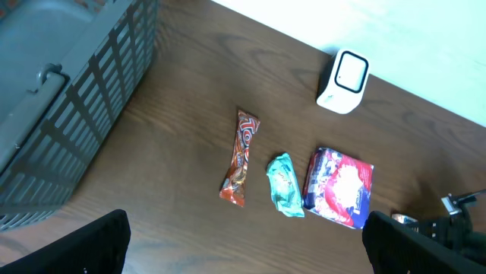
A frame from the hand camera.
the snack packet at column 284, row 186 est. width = 5.2 centimetres.
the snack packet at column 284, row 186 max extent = 11.2 centimetres.
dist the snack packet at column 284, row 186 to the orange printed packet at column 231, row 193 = 10.0 centimetres.
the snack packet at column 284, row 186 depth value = 46.4 centimetres.
